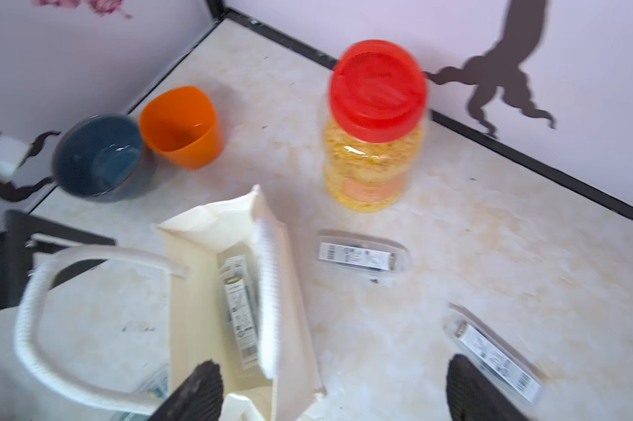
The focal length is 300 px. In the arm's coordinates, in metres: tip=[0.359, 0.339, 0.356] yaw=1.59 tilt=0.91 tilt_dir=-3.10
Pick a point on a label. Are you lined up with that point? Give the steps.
Label: pixel (494, 358)
Going straight down, the gripper lands at: (341, 367)
Error right in the image ≈ 0.201 m
Error up in the image ≈ 0.013 m
Image right, in the arm's axes = (cos(yaw), sin(yaw)) = (cos(1.59), sin(1.59)) = (-0.019, 1.000)
Image up, in the arm's axes = (-sin(yaw), cos(yaw)) = (-1.000, -0.019)
Move = error right · image right + error up · image up = 0.201 · (-0.019, 1.000) + 0.013 · (-1.000, -0.019) = (-0.017, 0.201) m
Target = tip + move = (0.359, 0.339) + (-0.017, 0.201) = (0.342, 0.540) m
Distance to move = √((-0.017)² + 0.201²) = 0.202 m
Lined up (within 0.02 m)? 0.202 ≥ 0.02, so no
